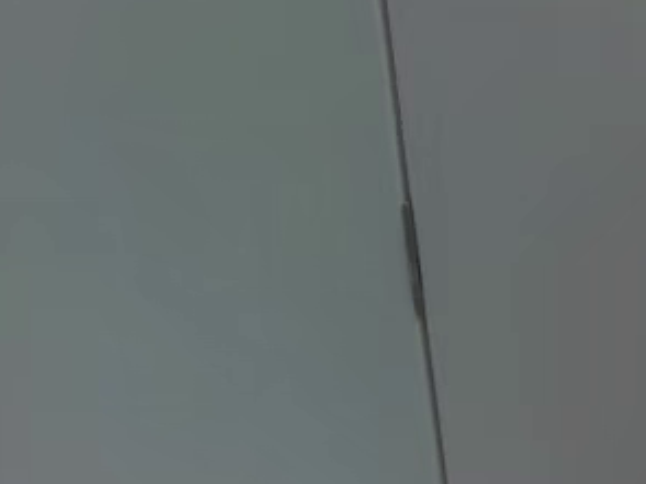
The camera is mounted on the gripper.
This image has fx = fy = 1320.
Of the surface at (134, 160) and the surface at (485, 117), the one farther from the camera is the surface at (134, 160).
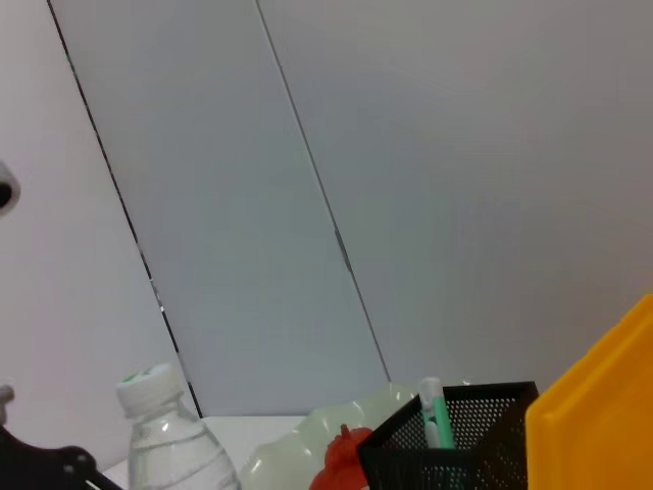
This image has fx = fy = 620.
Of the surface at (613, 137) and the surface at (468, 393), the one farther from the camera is the surface at (613, 137).
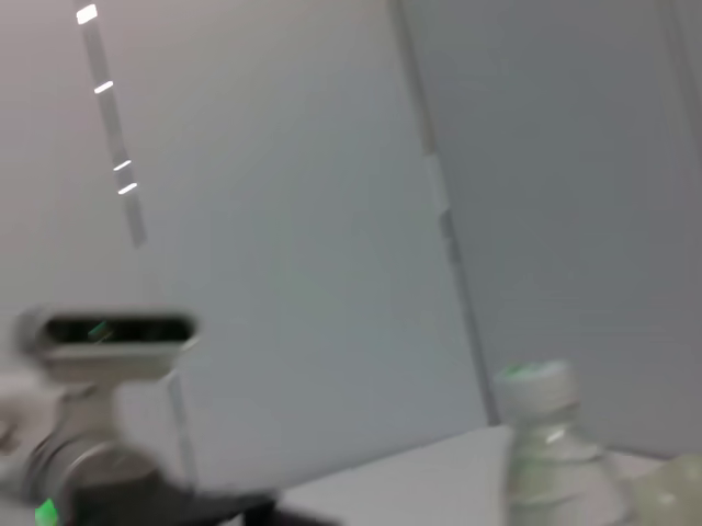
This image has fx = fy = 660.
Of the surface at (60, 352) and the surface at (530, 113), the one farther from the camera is the surface at (530, 113).
